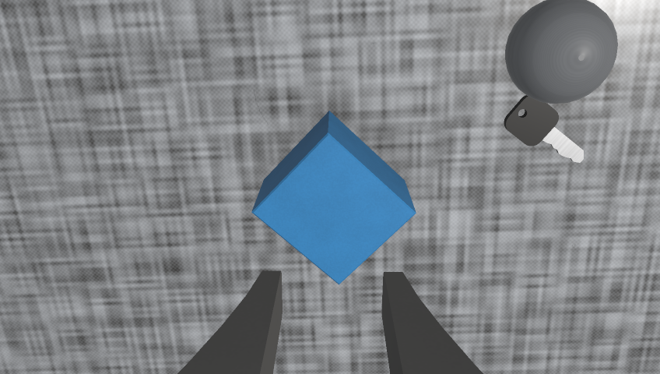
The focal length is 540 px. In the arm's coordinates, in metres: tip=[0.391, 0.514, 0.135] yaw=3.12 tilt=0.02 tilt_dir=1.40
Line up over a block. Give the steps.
Block: at (334, 199)
Spot straight below the gripper: (333, 178)
Gap right in the image ≈ 0.000 m
Gap up in the image ≈ -0.009 m
Image right, in the arm's axes = (cos(yaw), sin(yaw)) = (cos(3.12), sin(3.12)) = (-1.000, 0.022)
Image up, in the arm's axes = (-sin(yaw), cos(yaw)) = (-0.022, -1.000)
Move = gap right × image right + gap up × image up = 0.000 × (-1.000, 0.022) + (-0.009) × (-0.022, -1.000) = (0.000, 0.009) m
Target = tip + move = (0.391, 0.514) + (0.000, 0.009) = (0.391, 0.523) m
Distance to move = √(0.000² + 0.009²) = 0.009 m
Lined up before moving (within 0.02 m)? 0.009 < 0.02, so yes
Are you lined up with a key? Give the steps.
Key: at (540, 128)
Spot straight below the gripper: (333, 178)
Gap right in the image ≈ 0.095 m
Gap up in the image ≈ 0.012 m
Image right, in the arm's axes = (cos(yaw), sin(yaw)) = (cos(3.12), sin(3.12)) = (-1.000, 0.022)
Image up, in the arm's axes = (-sin(yaw), cos(yaw)) = (-0.022, -1.000)
Move = gap right × image right + gap up × image up = 0.095 × (-1.000, 0.022) + 0.012 × (-0.022, -1.000) = (-0.095, -0.010) m
Target = tip + move = (0.391, 0.514) + (-0.095, -0.010) = (0.296, 0.504) m
Distance to move = √((-0.095)² + (-0.010)²) = 0.096 m
Lined up (within 0.02 m)? 0.096 ≥ 0.02, so no
